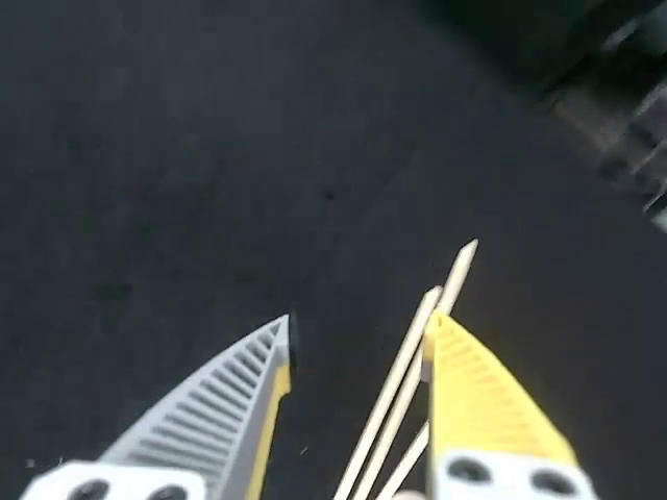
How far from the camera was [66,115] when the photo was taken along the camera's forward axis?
25.8cm

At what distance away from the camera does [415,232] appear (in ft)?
0.987

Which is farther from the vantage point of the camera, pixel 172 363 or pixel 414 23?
pixel 414 23

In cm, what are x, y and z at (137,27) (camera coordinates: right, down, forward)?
(-11.0, -12.9, 28.3)

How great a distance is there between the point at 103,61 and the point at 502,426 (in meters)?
0.280

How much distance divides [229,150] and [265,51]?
0.074m

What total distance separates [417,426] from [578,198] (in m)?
0.205

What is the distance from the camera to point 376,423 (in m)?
0.264

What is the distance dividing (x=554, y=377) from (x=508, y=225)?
0.335 feet

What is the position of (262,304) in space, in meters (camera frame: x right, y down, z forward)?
(-0.033, 0.033, 0.261)

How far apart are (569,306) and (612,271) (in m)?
0.049

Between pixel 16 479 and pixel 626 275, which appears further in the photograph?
pixel 626 275

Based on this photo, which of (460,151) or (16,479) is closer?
(16,479)

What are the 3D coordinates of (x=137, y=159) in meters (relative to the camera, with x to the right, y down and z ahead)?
(-0.102, -0.046, 0.262)

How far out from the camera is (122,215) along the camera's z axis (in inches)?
9.93

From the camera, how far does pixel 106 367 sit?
0.232 metres

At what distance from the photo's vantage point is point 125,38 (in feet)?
0.917

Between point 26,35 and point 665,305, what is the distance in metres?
0.451

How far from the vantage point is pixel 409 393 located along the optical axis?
0.896ft

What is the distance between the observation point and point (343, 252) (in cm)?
28.4

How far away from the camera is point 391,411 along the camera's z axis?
0.878 ft
